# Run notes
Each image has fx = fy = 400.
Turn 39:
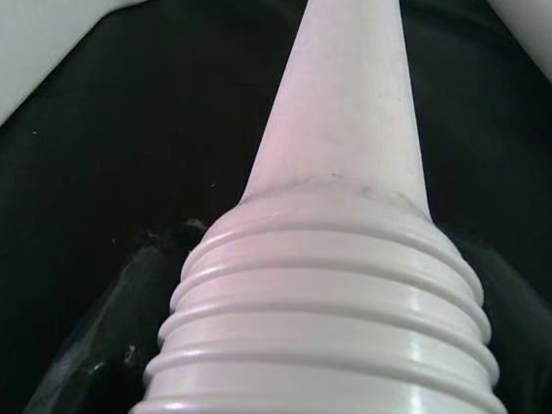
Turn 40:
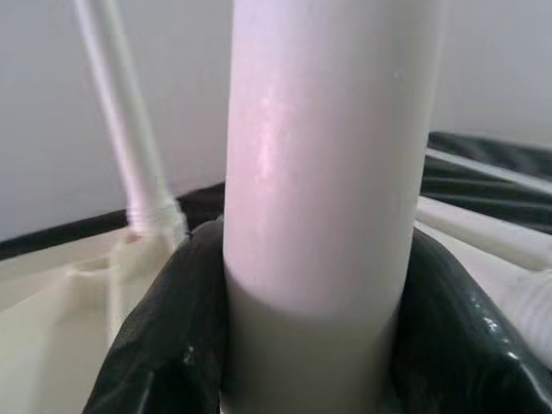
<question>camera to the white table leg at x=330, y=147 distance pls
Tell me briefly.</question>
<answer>Its depth is about 5.9 cm.</answer>
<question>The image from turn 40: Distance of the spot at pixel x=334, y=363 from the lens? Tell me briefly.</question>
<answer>About 6.5 cm from the camera.</answer>
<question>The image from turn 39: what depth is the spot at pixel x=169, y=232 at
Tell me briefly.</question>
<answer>7.7 cm, roughly.</answer>
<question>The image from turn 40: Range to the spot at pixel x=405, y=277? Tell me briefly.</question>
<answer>I'd estimate 7.0 cm.</answer>
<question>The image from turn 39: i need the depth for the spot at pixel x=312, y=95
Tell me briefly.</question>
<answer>About 8.0 cm.</answer>
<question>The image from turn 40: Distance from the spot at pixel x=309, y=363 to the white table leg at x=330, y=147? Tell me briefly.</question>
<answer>I'd say 3.5 cm.</answer>
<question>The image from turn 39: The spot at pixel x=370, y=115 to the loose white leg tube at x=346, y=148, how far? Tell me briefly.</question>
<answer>Somewhere around 1.2 cm.</answer>
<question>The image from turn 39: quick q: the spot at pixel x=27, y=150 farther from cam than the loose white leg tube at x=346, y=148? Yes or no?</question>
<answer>Yes.</answer>
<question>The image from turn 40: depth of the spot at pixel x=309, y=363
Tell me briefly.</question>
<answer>About 6.5 cm.</answer>
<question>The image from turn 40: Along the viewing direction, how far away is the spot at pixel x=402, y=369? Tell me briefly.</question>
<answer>6.7 cm from the camera.</answer>
